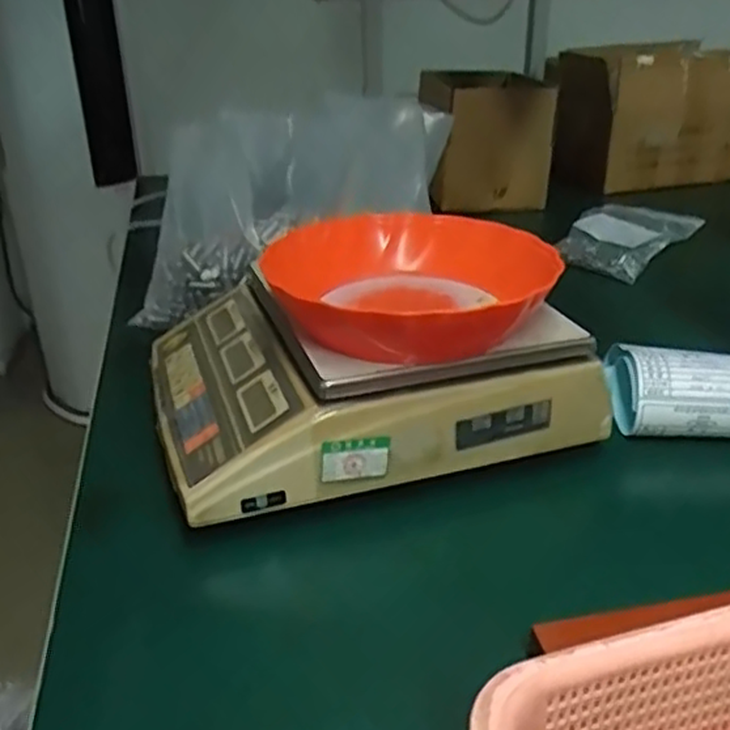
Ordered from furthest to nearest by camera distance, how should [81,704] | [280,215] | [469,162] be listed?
[469,162], [280,215], [81,704]

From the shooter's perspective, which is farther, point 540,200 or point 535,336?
point 540,200

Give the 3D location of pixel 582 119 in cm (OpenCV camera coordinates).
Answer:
(37.9, -42.6, 129.6)

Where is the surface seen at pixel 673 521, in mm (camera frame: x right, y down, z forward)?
(247, 125, 598)

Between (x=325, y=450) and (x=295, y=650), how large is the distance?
0.12m

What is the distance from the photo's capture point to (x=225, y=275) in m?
0.78

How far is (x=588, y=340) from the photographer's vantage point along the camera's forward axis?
0.54 m

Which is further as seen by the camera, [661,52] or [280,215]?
[661,52]

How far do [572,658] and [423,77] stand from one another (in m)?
1.27

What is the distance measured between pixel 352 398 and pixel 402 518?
9.9 cm

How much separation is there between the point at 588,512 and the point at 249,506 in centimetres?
26.7

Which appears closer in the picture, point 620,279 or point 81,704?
point 81,704

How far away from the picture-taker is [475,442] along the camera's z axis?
539 mm

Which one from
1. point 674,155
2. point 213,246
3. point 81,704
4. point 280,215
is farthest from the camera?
point 674,155

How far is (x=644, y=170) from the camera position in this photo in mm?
1333

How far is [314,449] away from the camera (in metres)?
0.49

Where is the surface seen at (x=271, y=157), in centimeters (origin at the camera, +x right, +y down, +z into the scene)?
(-10.6, -23.4, 84.3)

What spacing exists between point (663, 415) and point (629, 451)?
44 mm

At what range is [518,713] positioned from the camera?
11.99 inches

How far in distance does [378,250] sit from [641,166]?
88.4cm

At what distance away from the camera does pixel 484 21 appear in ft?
4.45

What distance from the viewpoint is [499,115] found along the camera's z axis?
118.1 centimetres

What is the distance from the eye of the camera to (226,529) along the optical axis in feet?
1.63
